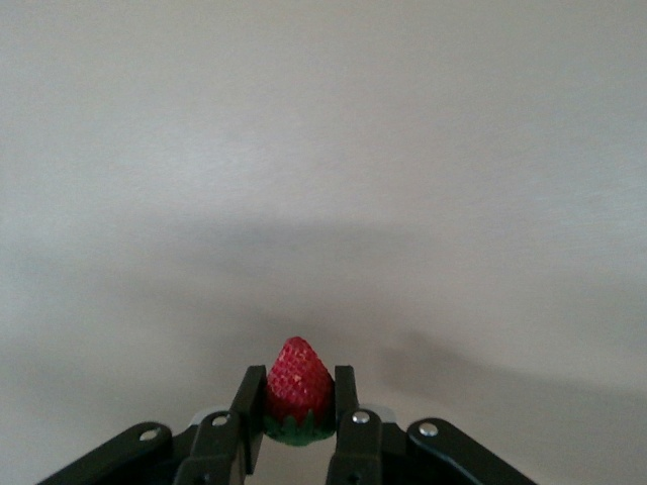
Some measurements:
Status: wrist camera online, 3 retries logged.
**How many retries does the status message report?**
The status message reports 3 retries.

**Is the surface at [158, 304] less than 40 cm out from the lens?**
Yes

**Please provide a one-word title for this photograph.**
Grasp

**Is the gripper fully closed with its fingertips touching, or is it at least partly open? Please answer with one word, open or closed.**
Open

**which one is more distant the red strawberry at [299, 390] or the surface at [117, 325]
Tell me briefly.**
The surface at [117, 325], by depth.

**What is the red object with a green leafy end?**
It is a strawberry.

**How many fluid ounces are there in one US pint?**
16 fluid ounces

